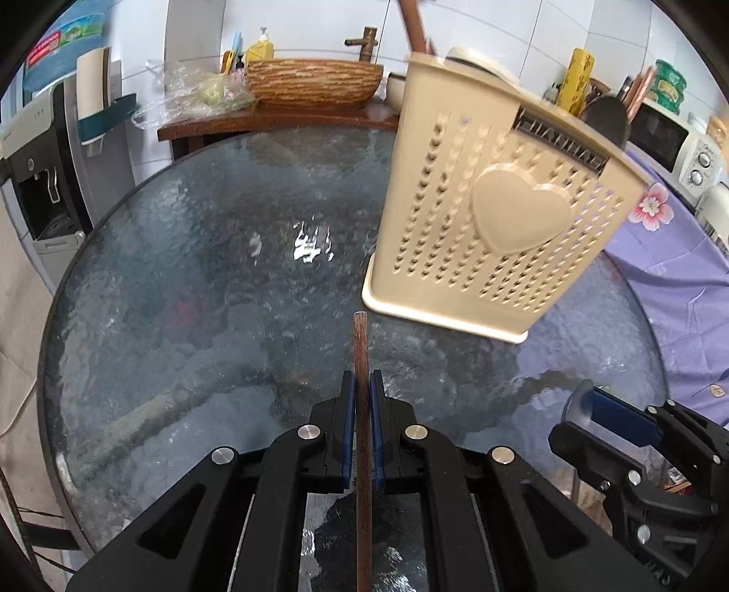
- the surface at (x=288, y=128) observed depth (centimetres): 46
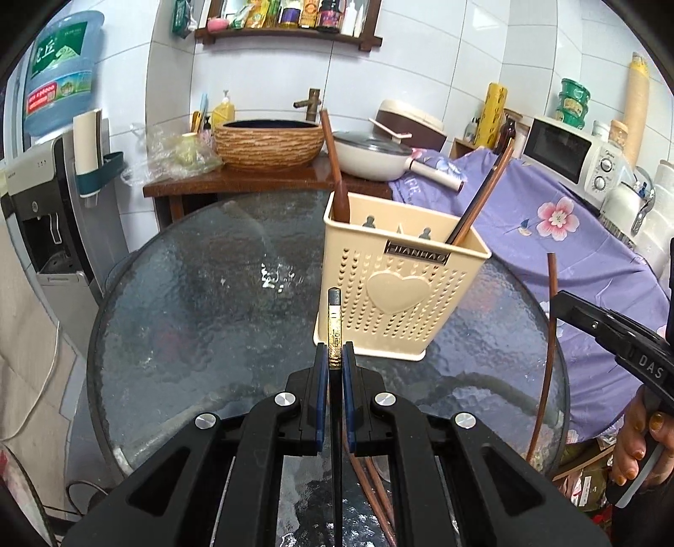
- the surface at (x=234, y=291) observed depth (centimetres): 34
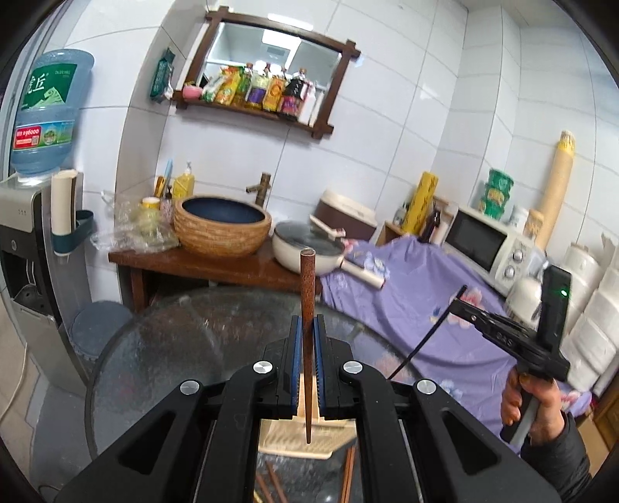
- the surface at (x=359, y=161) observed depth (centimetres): 116
